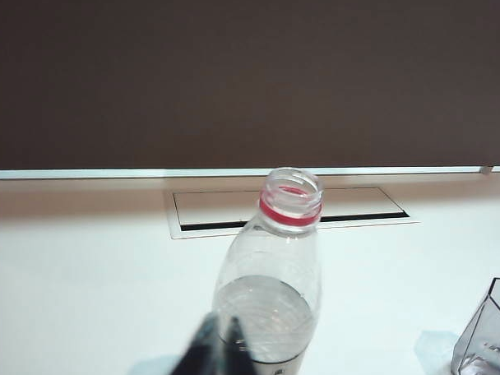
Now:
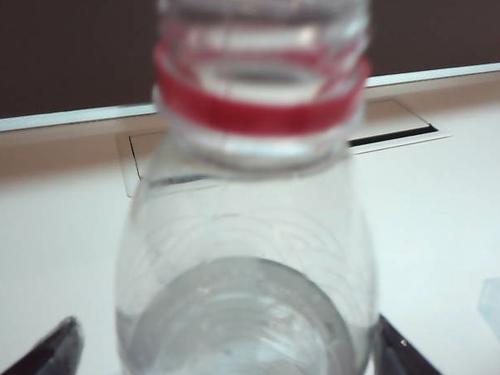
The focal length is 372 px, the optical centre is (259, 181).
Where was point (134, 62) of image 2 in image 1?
[185, 140]
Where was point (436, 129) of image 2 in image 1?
[408, 215]
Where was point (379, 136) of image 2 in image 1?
[363, 215]
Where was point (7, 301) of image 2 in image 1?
[88, 301]
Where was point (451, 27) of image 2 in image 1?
[429, 137]
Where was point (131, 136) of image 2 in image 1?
[174, 193]
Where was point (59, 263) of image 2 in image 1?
[122, 280]
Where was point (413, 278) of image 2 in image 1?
[371, 323]
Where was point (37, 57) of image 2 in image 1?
[119, 130]
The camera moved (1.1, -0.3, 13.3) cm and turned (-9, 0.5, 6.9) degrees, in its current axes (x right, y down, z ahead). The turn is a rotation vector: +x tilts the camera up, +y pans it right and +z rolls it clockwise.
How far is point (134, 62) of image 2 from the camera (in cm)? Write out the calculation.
Same point in image 1: (185, 140)
Lens distortion: small
Without the rotation = (185, 140) rotated by (9, -0.5, -6.9) degrees = (171, 89)
Disparity in x = 171 - 134 = 37 px
Pixels from centre = 171 - 259 = -88 px
Depth = (focal length * move right - pixels from centre * move ahead) / disparity = (372 * 1.1 - (-88) * 13.3) / 37 = (409.2 - (-1170.4)) / 37 = 1579.6 / 37 = 42.7 cm
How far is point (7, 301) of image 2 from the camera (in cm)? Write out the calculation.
Same point in image 1: (88, 301)
Lens distortion: small
Without the rotation = (88, 301) rotated by (9, -0.5, -6.9) degrees = (103, 258)
Disparity in x = 103 - 7 = 96 px
Pixels from centre = 103 - 259 = -156 px
Depth = (focal length * move right - pixels from centre * move ahead) / disparity = (372 * 1.1 - (-156) * 13.3) / 96 = (409.2 - (-2074.8)) / 96 = 2484 / 96 = 25.9 cm
